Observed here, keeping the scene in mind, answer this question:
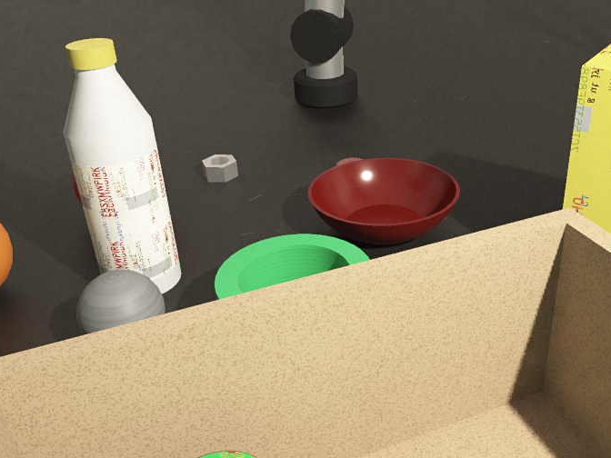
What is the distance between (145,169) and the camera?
48.1 cm

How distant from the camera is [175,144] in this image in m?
0.794

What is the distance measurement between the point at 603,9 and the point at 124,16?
97.2 centimetres

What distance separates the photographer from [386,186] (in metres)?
0.626

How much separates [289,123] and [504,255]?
0.530m

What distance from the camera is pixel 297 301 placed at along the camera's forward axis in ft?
1.000

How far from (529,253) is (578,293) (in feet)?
0.113

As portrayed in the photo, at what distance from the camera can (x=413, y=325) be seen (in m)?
0.337

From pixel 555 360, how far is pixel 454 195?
0.689 feet

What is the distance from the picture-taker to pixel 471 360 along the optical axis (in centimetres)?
36.4

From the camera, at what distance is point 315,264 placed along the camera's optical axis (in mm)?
488

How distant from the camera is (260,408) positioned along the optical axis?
32.6 cm

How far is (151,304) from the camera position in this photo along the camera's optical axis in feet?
1.462

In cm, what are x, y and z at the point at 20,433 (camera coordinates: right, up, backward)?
(-11.8, -8.5, -28.6)

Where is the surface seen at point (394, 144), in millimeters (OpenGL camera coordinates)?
(100, 96, -754)

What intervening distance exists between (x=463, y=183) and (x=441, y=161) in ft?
0.185

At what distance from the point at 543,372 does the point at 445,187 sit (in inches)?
9.10

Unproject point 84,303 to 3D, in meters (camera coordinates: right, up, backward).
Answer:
(-0.142, -0.048, -0.441)
